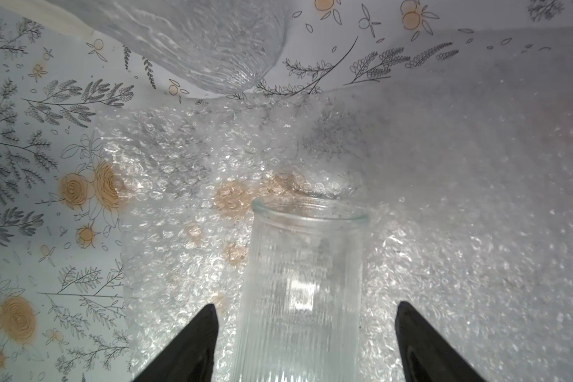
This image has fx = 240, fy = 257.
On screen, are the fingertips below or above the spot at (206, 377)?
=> above
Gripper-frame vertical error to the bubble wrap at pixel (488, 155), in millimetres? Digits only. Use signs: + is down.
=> -36
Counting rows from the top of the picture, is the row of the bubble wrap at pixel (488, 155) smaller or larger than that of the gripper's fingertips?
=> smaller
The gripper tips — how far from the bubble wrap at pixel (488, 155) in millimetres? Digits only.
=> 141
